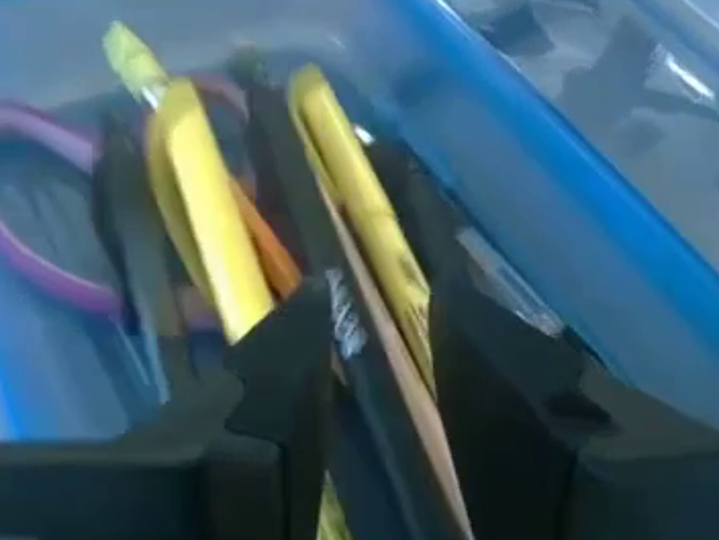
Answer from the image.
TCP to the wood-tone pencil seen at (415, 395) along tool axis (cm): 1.3
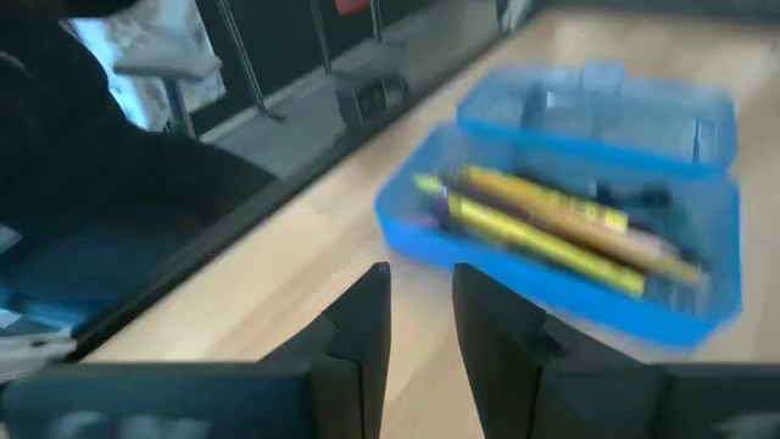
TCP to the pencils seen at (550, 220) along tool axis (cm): 16.0
